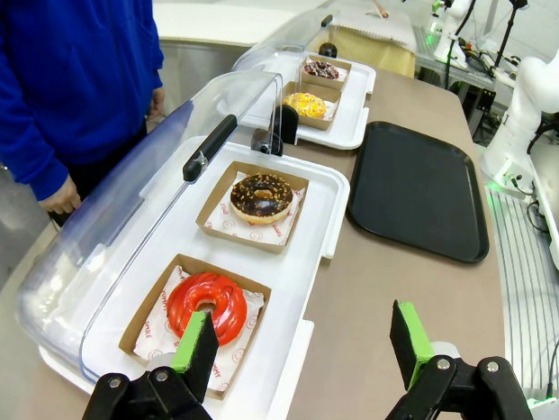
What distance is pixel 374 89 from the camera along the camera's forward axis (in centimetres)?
85.1

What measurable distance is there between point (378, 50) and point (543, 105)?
1037 mm

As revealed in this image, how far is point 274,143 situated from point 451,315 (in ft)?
1.266

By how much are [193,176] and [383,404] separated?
12.75 inches

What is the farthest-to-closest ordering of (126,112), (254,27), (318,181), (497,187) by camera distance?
(254,27)
(497,187)
(126,112)
(318,181)

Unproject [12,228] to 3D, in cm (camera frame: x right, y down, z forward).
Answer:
(-150.1, 9.6, 139.2)

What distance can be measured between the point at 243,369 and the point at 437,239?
0.369 metres

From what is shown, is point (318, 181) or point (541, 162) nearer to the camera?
point (318, 181)

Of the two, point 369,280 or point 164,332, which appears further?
point 369,280

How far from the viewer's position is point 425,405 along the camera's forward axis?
6.9 cm

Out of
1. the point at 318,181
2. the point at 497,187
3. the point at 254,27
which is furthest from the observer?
the point at 254,27

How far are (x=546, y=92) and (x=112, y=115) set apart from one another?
103.6 centimetres

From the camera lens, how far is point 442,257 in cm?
47.6

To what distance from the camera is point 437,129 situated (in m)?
0.745

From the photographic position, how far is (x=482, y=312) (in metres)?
0.409

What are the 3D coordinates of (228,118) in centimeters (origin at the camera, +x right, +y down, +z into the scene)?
(-5.1, -9.2, 31.6)

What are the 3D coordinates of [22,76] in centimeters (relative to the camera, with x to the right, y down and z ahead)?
(-43.3, -22.9, 39.5)

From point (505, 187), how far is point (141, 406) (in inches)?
40.51

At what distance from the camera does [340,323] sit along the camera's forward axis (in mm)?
391

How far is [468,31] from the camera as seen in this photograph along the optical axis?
2.097 meters

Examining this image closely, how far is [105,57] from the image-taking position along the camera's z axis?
0.492 m

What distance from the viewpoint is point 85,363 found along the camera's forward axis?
0.313 meters

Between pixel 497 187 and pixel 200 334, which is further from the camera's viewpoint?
pixel 497 187
